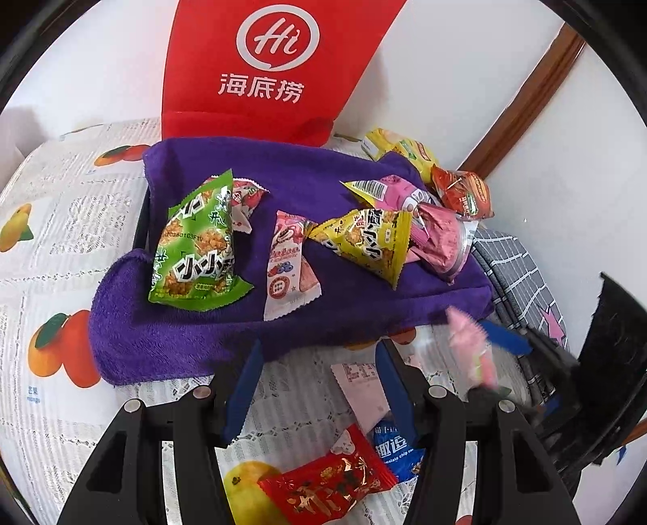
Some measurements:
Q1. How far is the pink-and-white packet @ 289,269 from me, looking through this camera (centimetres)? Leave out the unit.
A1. 14.8

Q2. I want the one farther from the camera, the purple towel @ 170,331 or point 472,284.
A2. point 472,284

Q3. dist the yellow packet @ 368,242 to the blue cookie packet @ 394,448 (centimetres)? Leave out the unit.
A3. 15.8

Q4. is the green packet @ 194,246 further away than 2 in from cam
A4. yes

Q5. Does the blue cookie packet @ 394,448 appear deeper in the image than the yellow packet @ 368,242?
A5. no

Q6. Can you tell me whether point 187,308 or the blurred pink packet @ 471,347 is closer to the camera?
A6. point 187,308

